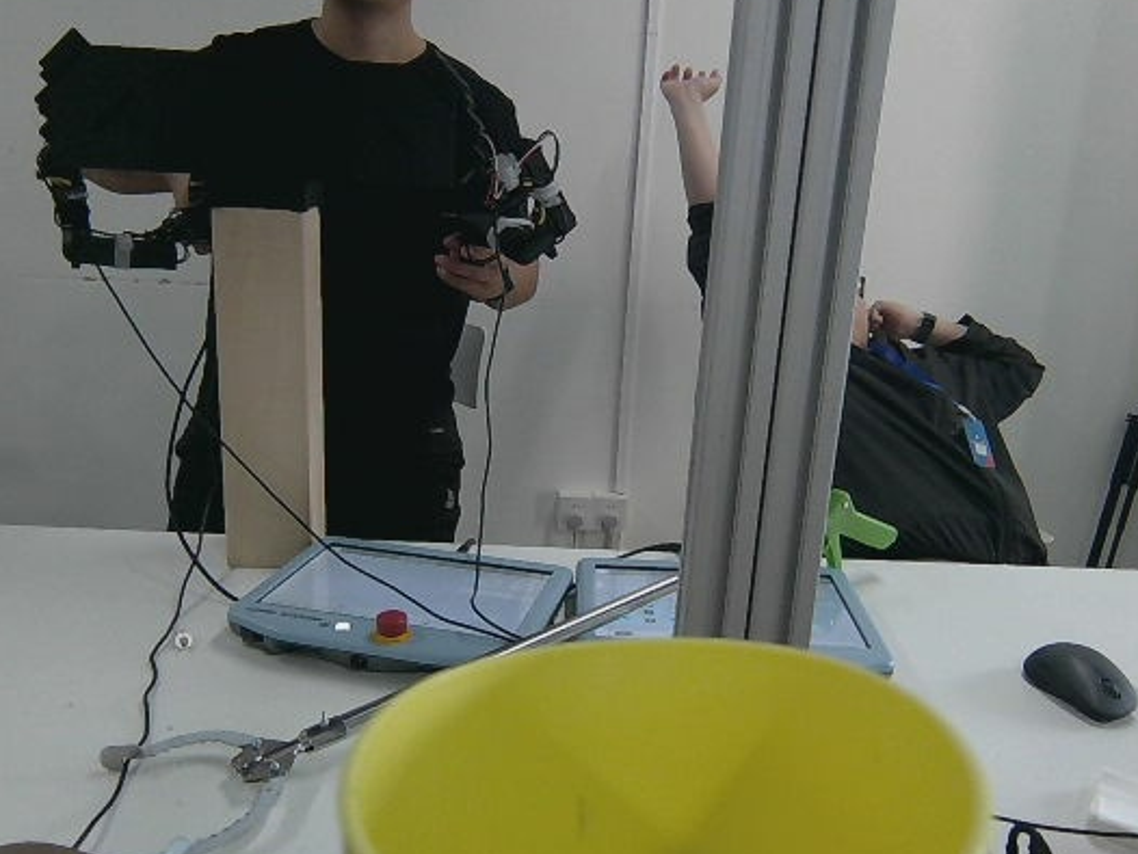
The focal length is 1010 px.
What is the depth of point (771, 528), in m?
0.457
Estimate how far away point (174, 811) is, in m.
0.719
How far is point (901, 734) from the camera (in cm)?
11.8
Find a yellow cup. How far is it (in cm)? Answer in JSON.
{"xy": [630, 785], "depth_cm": 13.8}
